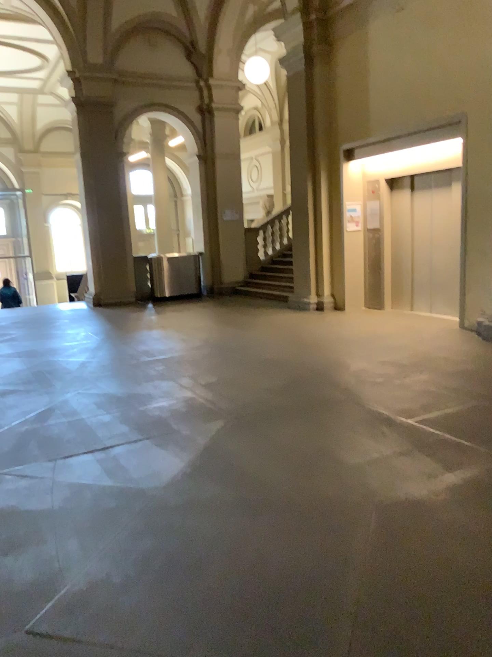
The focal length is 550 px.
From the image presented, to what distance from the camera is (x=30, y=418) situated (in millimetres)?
4320

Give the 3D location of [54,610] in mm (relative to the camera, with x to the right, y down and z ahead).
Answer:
(-733, 1076, 2070)

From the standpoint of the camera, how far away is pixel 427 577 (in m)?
2.16

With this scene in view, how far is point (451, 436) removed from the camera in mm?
3568

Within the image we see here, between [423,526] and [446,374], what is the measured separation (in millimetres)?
2683

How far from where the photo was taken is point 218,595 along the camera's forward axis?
6.90ft

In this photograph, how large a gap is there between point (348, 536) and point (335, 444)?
3.60 ft

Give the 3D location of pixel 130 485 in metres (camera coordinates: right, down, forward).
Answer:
(-0.66, 0.90, 3.10)

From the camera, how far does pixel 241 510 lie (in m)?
2.75

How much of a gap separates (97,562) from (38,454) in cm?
145

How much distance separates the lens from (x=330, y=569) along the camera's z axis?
2.23m

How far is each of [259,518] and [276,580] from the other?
0.50 metres

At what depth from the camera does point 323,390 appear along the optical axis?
4.72 meters

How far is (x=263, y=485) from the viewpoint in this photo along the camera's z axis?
3.02 meters

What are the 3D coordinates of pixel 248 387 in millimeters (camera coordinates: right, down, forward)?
(14, 548, 4910)

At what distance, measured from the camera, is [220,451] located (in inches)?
138

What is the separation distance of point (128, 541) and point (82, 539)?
229 millimetres
